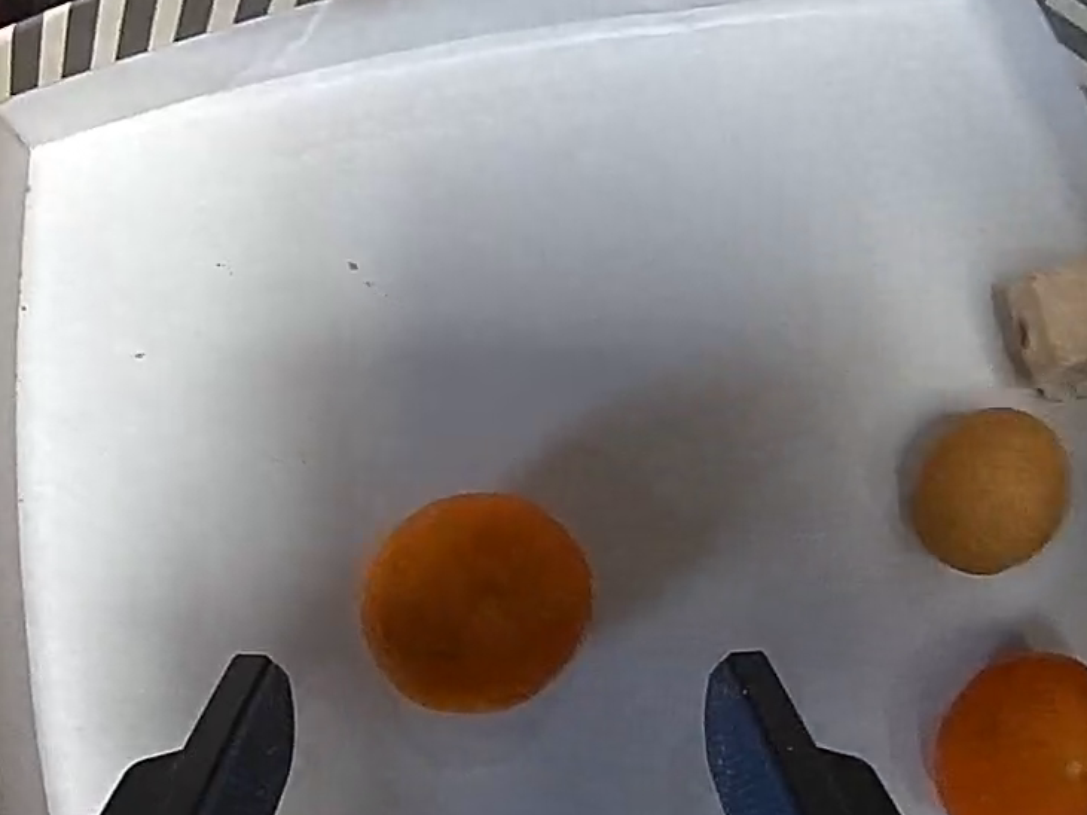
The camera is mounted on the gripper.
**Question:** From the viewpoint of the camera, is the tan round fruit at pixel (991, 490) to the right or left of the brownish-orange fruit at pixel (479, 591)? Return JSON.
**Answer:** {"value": "right"}

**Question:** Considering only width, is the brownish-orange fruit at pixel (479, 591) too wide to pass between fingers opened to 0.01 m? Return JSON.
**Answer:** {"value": true}

